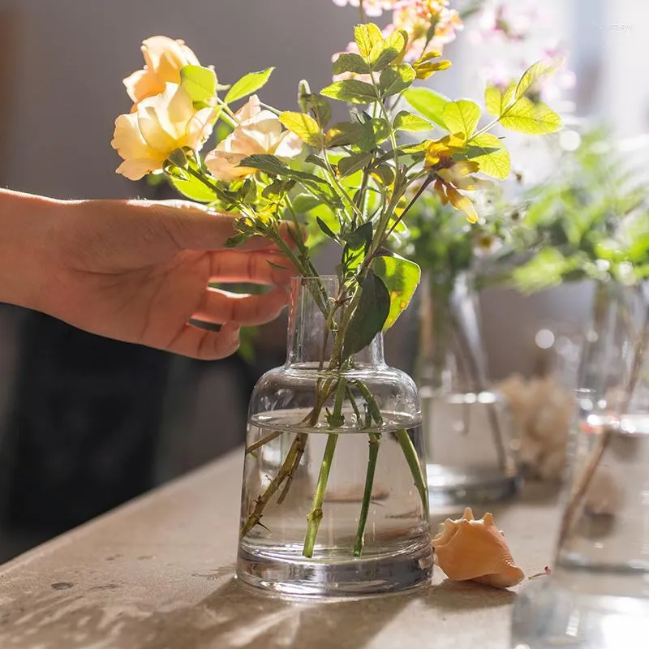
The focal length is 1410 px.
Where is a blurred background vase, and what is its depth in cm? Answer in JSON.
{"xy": [460, 401], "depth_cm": 96.8}
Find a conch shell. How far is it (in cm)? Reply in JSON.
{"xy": [475, 552], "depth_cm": 69.1}
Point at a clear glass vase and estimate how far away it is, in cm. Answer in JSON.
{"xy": [332, 466], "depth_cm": 66.6}
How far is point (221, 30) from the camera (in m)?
1.02
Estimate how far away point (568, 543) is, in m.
0.66
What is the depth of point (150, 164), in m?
0.67
